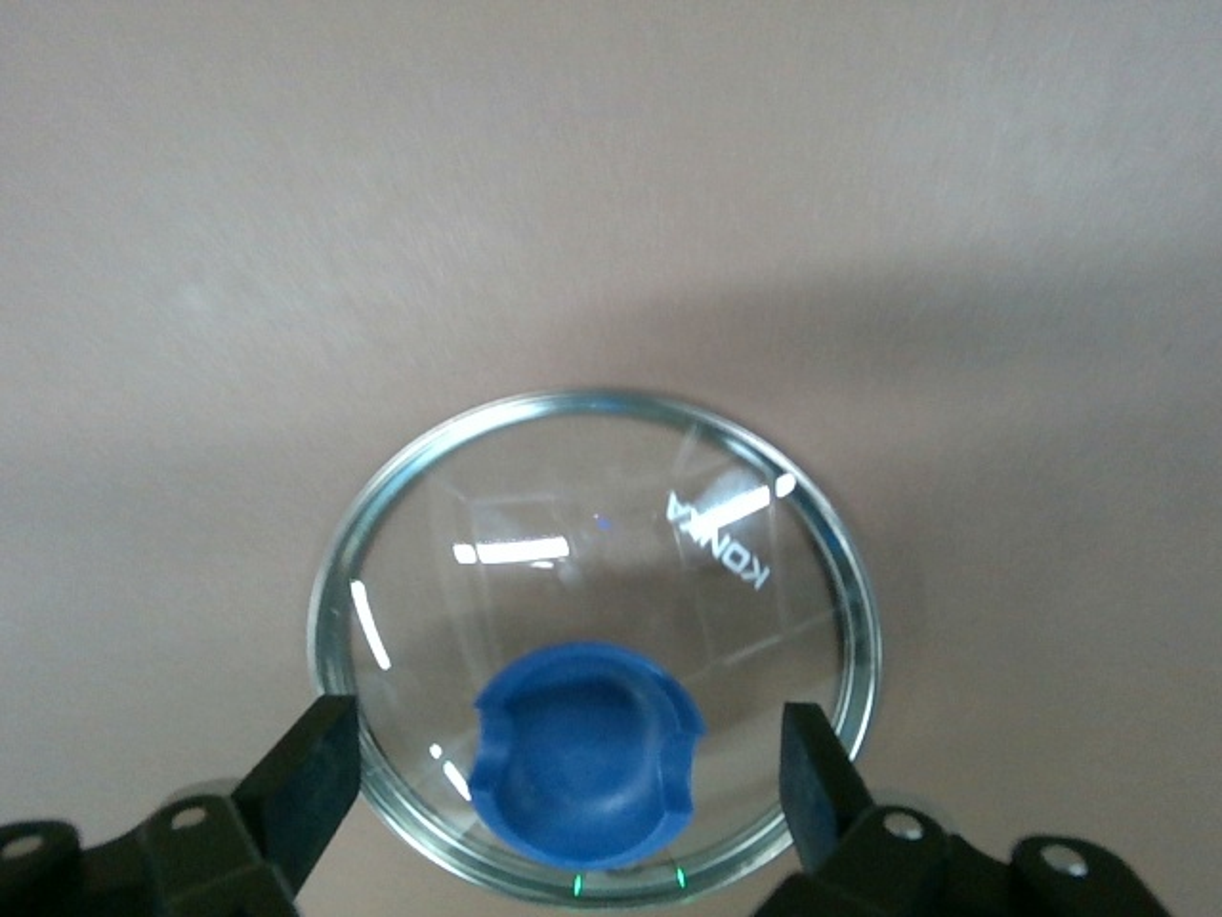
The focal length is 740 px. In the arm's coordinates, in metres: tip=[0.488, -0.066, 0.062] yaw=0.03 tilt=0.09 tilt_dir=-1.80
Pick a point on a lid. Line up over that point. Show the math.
Lid: at (594, 554)
Where the gripper would land: (574, 718)
Error right in the image ≈ 0.003 m
Error up in the image ≈ 0.025 m
Image right, in the arm's axes = (cos(yaw), sin(yaw)) = (cos(0.03), sin(0.03)) = (1.000, 0.030)
Image up, in the arm's axes = (-sin(yaw), cos(yaw)) = (-0.030, 1.000)
Move = error right × image right + error up × image up = 0.003 × (1.000, 0.030) + 0.025 × (-0.030, 1.000) = (0.002, 0.025) m
New position = tip + move = (0.488, -0.066) + (0.002, 0.025) = (0.490, -0.041) m
Length of the move = √(0.002² + 0.025²) = 0.025 m
Lined up to begin with (within 0.02 m)? 0.025 ≥ 0.02, so no
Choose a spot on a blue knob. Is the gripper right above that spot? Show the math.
Blue knob: at (583, 747)
Where the gripper would land: (574, 718)
Error right in the image ≈ 0.002 m
Error up in the image ≈ -0.008 m
Image right, in the arm's axes = (cos(yaw), sin(yaw)) = (cos(0.03), sin(0.03)) = (1.000, 0.030)
Image up, in the arm's axes = (-sin(yaw), cos(yaw)) = (-0.030, 1.000)
Move = error right × image right + error up × image up = 0.002 × (1.000, 0.030) + (-0.008) × (-0.030, 1.000) = (0.002, -0.008) m
New position = tip + move = (0.488, -0.066) + (0.002, -0.008) = (0.490, -0.074) m
Length of the move = √(0.002² + (-0.008)²) = 0.008 m
Lined up (within 0.02 m)? 0.008 < 0.02, so yes
